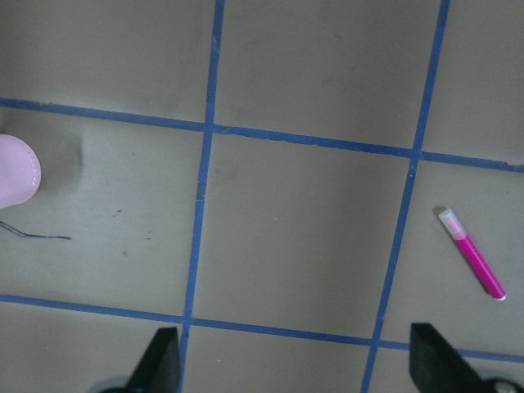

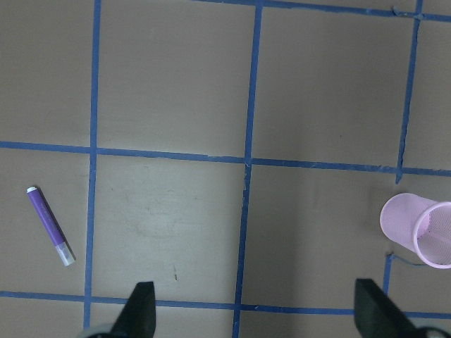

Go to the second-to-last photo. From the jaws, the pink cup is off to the left as seen in the photo.
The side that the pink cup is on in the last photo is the right.
